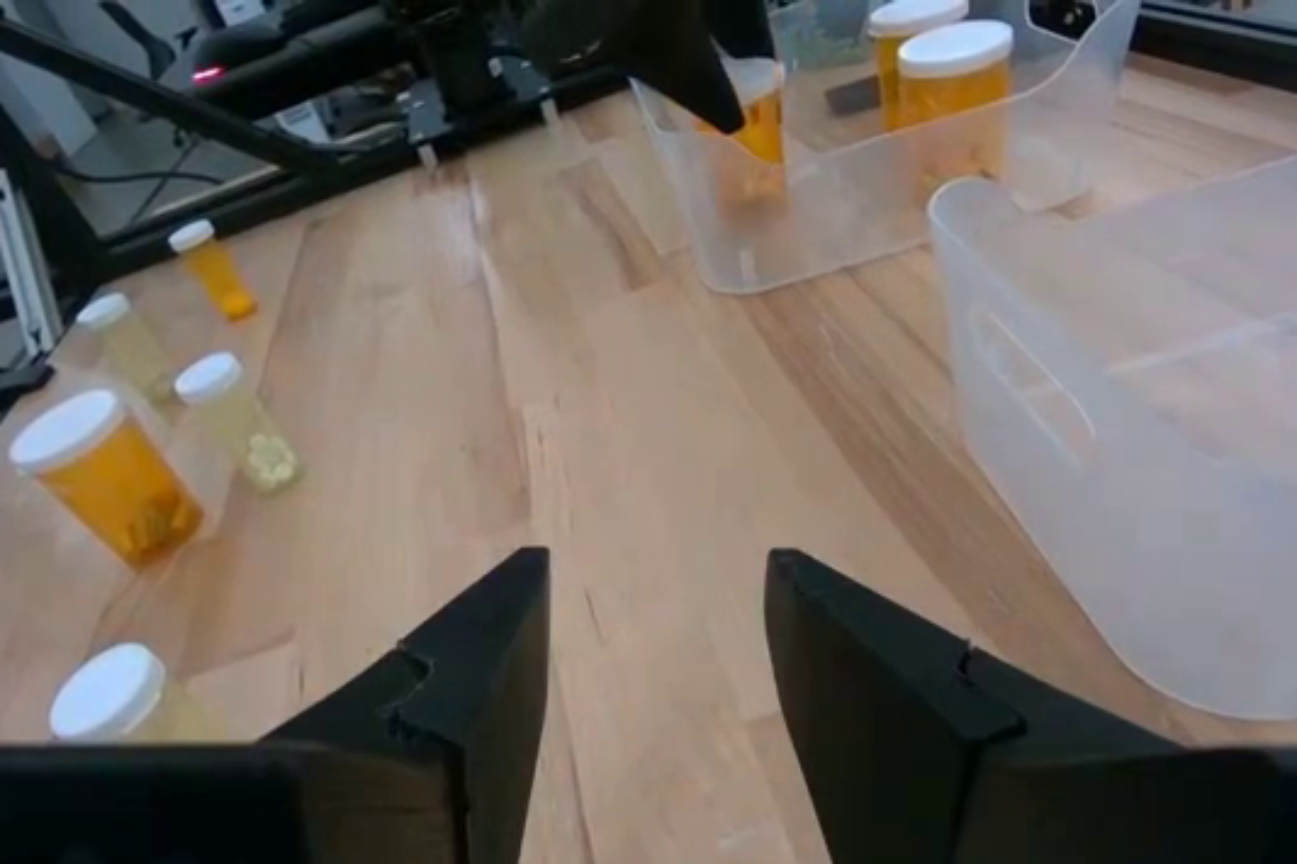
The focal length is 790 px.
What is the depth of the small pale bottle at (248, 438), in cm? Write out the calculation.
Real span ≈ 6.5 cm
Edge pixels: (197, 361), (281, 487)
Apparent span = √((281 - 197)² + (487 - 361)²) = 151 px
Distance = focal length × real span / apparent span = 790 × 6.5 / 151 = 34.0 cm
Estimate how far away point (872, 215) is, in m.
0.339
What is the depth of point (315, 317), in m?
0.492
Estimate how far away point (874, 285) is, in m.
0.339
